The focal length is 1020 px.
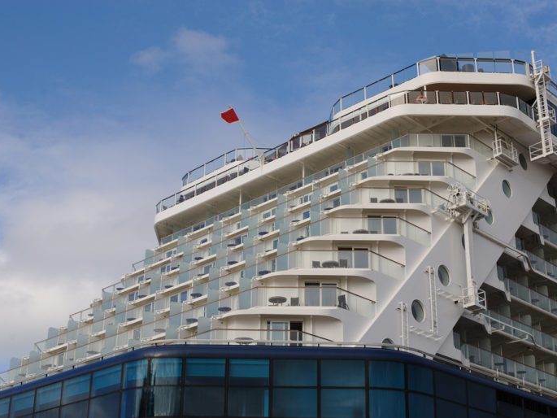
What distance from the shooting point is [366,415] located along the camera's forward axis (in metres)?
34.7

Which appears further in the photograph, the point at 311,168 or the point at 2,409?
the point at 311,168

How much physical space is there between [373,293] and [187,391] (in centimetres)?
836

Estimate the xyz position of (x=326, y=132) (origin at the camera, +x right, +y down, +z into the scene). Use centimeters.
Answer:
(229, -363, 4871)

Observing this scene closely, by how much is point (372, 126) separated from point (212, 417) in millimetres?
16879

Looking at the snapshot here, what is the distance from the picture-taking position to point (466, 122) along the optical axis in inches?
1801

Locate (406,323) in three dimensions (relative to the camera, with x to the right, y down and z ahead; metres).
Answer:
(4.88, 4.34, 38.73)

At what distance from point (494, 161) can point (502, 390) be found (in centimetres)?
1086

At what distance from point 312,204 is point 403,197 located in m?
4.50

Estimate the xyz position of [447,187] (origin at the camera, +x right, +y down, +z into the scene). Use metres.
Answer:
(7.18, -0.91, 43.28)

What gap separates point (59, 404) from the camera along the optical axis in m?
38.4

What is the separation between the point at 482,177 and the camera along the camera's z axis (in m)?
44.5

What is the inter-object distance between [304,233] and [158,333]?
776 centimetres

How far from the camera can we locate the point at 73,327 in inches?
2059

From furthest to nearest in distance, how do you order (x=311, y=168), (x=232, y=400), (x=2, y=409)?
(x=311, y=168), (x=2, y=409), (x=232, y=400)

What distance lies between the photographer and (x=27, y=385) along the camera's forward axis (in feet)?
133

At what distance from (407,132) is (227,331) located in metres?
13.2

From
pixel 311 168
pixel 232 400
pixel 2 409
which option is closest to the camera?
pixel 232 400

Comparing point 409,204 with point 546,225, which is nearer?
point 409,204

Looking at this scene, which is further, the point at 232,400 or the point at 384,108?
the point at 384,108

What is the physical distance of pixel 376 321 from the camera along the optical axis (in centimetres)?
3826

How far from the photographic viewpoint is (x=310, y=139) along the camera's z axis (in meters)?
49.3

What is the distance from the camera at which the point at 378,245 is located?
4076cm
